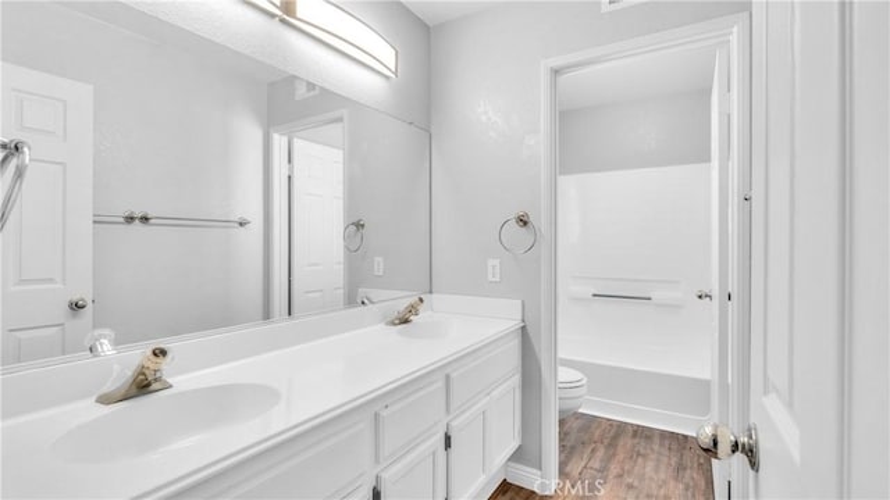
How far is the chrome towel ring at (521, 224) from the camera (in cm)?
209.4
